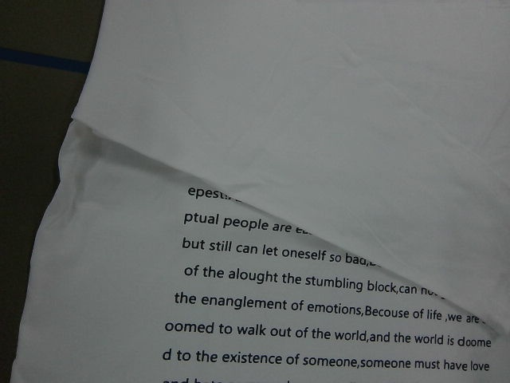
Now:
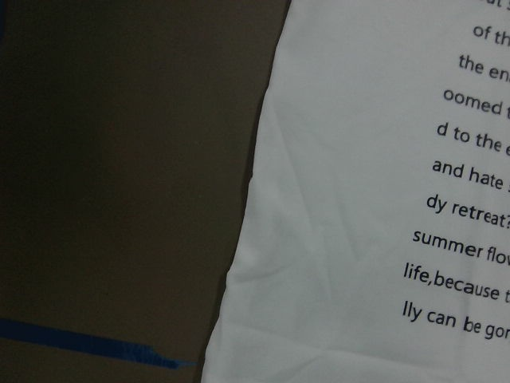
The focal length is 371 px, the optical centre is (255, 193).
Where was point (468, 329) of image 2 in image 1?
out of view
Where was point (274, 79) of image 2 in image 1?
[18, 352]
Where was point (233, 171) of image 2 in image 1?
out of view
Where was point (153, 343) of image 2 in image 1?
out of view
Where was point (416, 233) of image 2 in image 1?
out of view
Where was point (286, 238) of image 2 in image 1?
out of view
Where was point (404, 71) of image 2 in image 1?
[127, 320]
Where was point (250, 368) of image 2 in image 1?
out of view
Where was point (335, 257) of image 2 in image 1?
out of view
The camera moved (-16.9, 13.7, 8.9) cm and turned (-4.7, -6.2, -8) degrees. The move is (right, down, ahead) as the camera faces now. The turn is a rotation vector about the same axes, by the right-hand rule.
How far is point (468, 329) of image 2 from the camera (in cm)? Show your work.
Same point in image 1: out of view, so can't triangulate
Depth ≈ 22.6 cm
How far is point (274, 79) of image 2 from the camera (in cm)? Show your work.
Same point in image 1: (18, 352)
Lens distortion: small
With the camera's turn undone = (18, 352) rotated by (4.7, 6.2, 8) degrees = (61, 280)
Parallax in x = 61 - 274 = -213 px
Pixels from centre = 61 - 255 = -194 px
Depth = (focal length × move right - pixels from centre × move ahead) / parallax = (371 × (-16.9) - (-194) × 8.9) / (-213) = (-6269.9 - (-1726.6)) / (-213) = -4543.3 / (-213) = 21.3 cm
